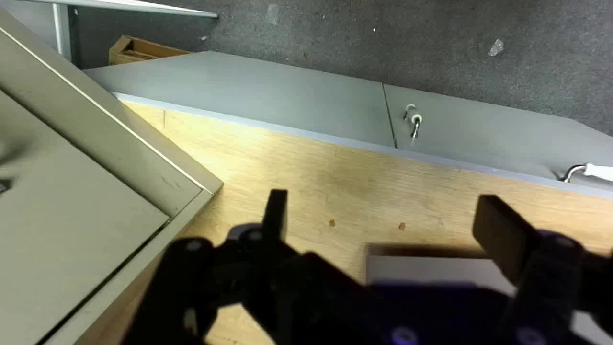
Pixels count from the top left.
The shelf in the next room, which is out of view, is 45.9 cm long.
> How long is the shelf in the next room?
The shelf in the next room is 45.9 cm long.
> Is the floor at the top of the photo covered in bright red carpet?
No, it's dark grey.
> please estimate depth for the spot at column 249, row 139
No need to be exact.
18 inches or so.
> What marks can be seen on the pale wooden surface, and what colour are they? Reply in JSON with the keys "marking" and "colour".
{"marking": "small knots", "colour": "brown"}
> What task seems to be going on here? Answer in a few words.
Unclear, perhaps moving a gripper near cabinets
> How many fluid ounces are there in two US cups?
There are 16 US fluid ounces in two US cups.
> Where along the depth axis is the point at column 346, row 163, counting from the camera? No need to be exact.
18 inches or so.
